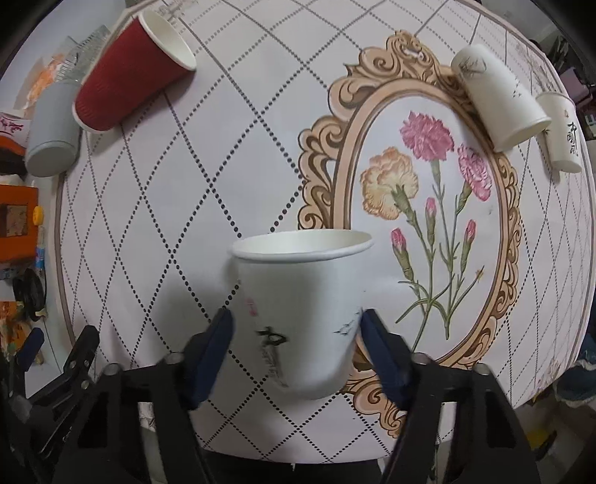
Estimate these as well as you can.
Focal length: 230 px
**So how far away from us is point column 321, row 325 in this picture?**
Looks like 9.4 cm.

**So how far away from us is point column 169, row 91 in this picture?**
Looks like 15.0 cm.

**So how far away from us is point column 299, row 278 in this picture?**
Looks like 8.5 cm.

